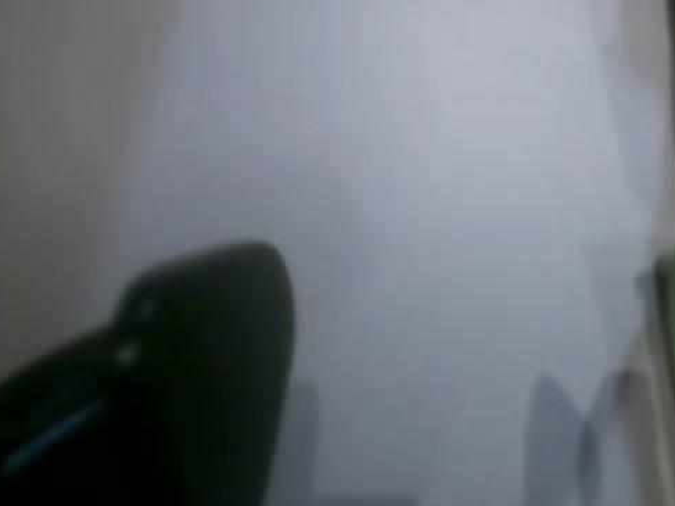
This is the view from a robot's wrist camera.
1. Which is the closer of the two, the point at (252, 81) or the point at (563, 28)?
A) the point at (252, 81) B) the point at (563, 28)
B
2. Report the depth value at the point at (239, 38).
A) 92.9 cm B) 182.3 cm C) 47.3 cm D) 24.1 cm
D
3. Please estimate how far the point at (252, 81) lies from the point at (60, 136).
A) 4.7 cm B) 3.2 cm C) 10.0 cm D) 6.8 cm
D
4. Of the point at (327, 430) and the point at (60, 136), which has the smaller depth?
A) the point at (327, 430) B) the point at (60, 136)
A
